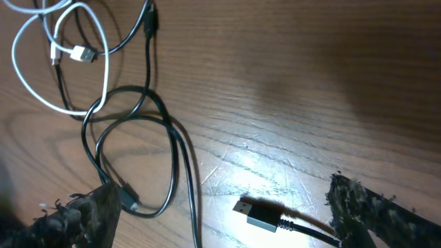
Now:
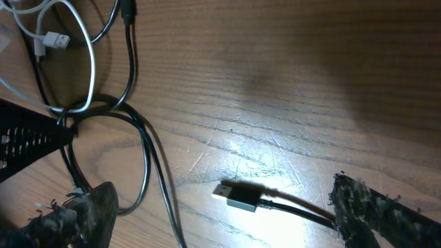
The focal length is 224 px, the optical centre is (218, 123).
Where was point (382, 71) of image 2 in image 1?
[399, 104]
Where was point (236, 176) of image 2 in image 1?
[247, 192]
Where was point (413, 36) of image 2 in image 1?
[431, 73]
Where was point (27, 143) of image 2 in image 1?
moved
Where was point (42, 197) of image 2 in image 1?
[51, 196]
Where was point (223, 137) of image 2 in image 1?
[238, 153]
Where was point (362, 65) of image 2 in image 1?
[380, 96]
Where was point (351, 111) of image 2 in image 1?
[367, 139]
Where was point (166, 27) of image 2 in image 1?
[191, 44]
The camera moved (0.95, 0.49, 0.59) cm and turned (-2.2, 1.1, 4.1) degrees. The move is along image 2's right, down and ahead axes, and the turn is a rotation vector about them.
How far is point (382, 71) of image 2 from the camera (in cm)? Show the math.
In image 1: (399, 104)
Lens distortion: small
With the camera's turn undone = (399, 104) rotated by (2.2, -1.1, -4.1) degrees = (391, 83)
Disparity in y = 83 - 71 = 12 px
Pixels from centre = 83 - 123 = -40 px
Depth = (focal length * move down - pixels from centre * move ahead) / disparity = (224 * 0.49 - (-40) * 0.59) / 12 = (109.76 - (-23.6)) / 12 = 133.36 / 12 = 11.1 cm
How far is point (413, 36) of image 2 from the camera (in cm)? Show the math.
In image 1: (431, 73)
Lens distortion: small
With the camera's turn undone = (431, 73) rotated by (2.2, -1.1, -4.1) degrees = (421, 50)
Disparity in y = 50 - 36 = 14 px
Pixels from centre = 50 - 123 = -73 px
Depth = (focal length * move down - pixels from centre * move ahead) / disparity = (224 * 0.49 - (-73) * 0.59) / 14 = (109.76 - (-43.07)) / 14 = 152.83 / 14 = 10.9 cm
